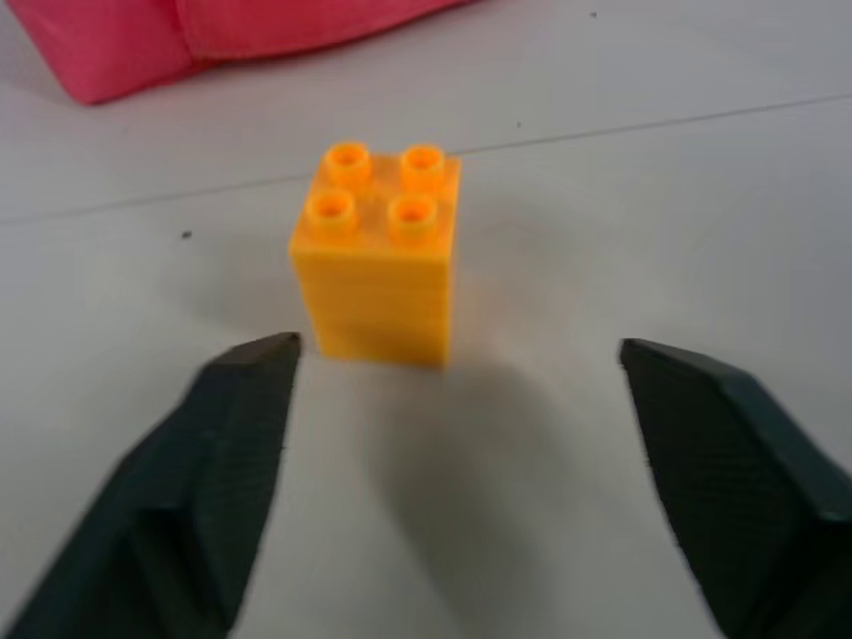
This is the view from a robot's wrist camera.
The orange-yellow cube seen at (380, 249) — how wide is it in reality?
Close to 0.034m.

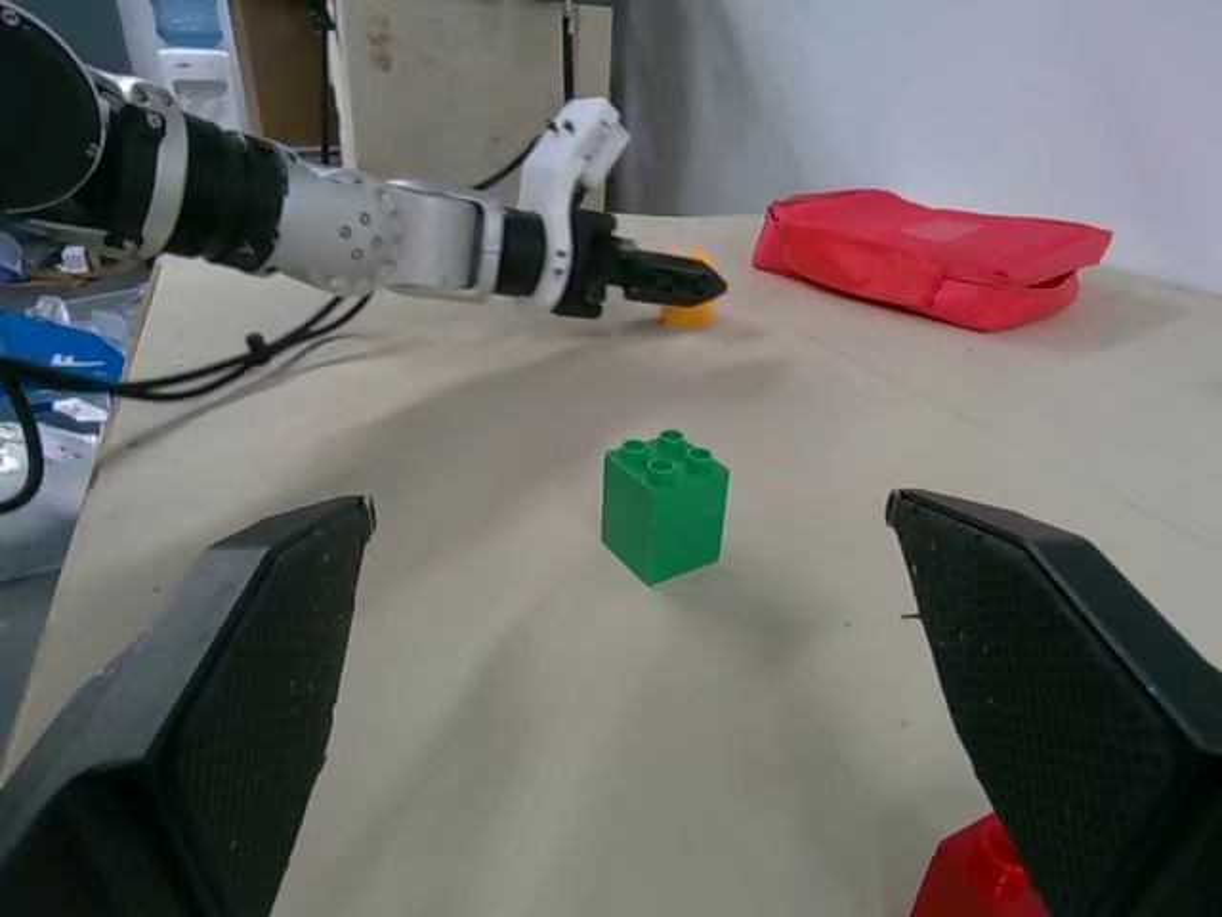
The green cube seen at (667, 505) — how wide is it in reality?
Close to 0.044m.

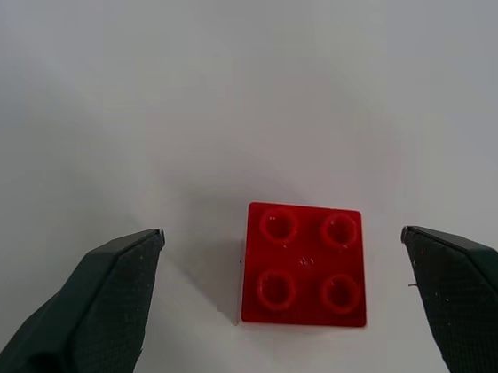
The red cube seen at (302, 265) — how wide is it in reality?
Close to 0.033m.

